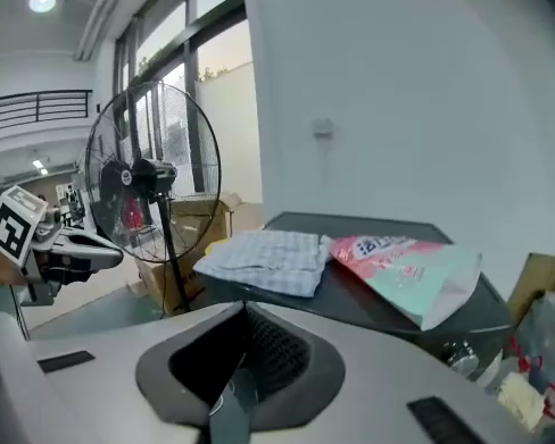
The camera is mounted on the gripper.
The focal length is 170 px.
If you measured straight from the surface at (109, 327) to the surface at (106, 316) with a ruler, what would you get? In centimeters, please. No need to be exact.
17 centimeters.
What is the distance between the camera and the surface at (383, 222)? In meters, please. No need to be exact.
0.59 meters.
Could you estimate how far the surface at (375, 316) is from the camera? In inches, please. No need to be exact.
8 inches.
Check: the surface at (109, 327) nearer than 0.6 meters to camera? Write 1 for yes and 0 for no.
0
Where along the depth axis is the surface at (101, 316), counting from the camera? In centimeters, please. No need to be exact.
88 centimeters.
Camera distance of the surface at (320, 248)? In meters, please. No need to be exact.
0.35 meters.
